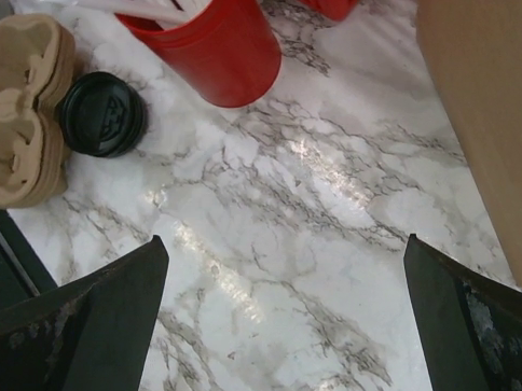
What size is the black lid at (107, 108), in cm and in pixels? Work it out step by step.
Actual size ~ 9.0 cm
Edges: (85, 153), (121, 80)
Size in pixels = sqrt((121 - 85)**2 + (153 - 80)**2) = 81 px
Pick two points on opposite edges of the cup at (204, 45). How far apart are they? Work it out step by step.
Actual size ~ 9.4 cm
Edges: (171, 67), (259, 9)
Size in pixels = sqrt((259 - 171)**2 + (67 - 9)**2) = 105 px
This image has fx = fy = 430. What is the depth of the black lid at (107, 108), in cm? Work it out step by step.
Depth = focal length * actual size / size in pixels = 430 * 9.0 / 81 = 47.8 cm
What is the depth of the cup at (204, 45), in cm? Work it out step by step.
Depth = focal length * actual size / size in pixels = 430 * 9.4 / 105 = 38.5 cm
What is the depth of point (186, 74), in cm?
39.9
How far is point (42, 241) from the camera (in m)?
0.490
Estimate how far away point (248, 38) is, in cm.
37.9
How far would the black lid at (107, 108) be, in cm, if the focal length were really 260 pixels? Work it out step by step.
Depth = focal length * actual size / size in pixels = 260 * 9.0 / 81 = 28.9 cm
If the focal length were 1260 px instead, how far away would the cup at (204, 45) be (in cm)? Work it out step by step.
Depth = focal length * actual size / size in pixels = 1260 * 9.4 / 105 = 112.8 cm
